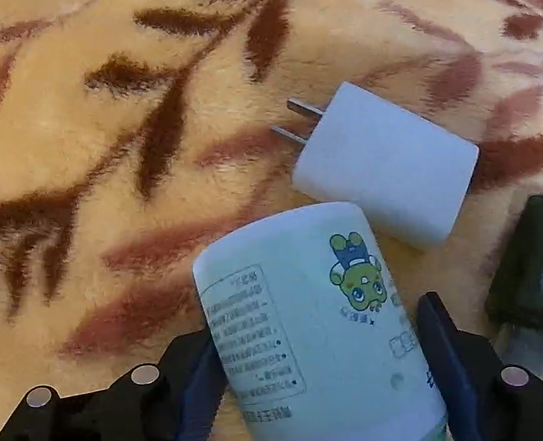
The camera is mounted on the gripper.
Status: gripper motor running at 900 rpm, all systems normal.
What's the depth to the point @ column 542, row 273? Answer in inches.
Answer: 3.9
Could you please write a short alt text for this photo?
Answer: A pale container with a green cartoon character on it sits between dark gripper fingers, near a white plug adapter on a patterned fuzzy fabric.
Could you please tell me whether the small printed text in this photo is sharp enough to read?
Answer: No, the small printed text is too blurry to read clearly.
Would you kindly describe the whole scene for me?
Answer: A pale, printed container with a small green cartoon figure is between the dark fingers of a gripper at the bottom of the view. Just beyond it, a white plug adapter with two metal prongs lies on a soft yellowish fabric with a reddish-brown leafy pattern. Part of a dark green object shows at the right edge.
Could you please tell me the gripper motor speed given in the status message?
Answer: The status message gives the gripper motor speed as 900 rpm.
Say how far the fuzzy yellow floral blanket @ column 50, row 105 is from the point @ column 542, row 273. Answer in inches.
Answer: 7.6
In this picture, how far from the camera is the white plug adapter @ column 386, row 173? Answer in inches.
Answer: 4.3
